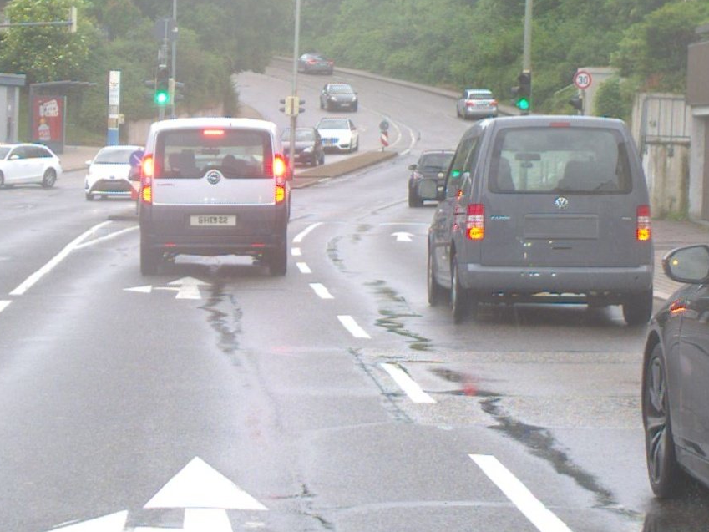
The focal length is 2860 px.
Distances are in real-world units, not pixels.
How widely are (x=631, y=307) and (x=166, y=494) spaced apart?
13.0 m

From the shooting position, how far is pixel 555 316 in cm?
2468

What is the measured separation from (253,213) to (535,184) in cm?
899

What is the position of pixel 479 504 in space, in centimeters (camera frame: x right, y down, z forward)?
(54, 102, 1241)

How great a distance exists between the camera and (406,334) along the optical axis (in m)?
23.3

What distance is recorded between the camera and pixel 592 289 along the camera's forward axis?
24245 mm

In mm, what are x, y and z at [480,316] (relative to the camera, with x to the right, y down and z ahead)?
(1078, 424, 24649)

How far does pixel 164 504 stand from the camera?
12.3 m

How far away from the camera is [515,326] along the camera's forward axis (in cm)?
2464

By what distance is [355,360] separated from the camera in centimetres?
2034

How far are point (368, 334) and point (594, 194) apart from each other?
2459 millimetres

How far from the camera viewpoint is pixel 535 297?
2510 centimetres

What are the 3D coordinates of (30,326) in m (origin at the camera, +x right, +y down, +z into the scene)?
(-2.69, 0.50, 23.73)

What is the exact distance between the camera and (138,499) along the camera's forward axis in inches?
484

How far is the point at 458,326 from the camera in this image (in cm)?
2463
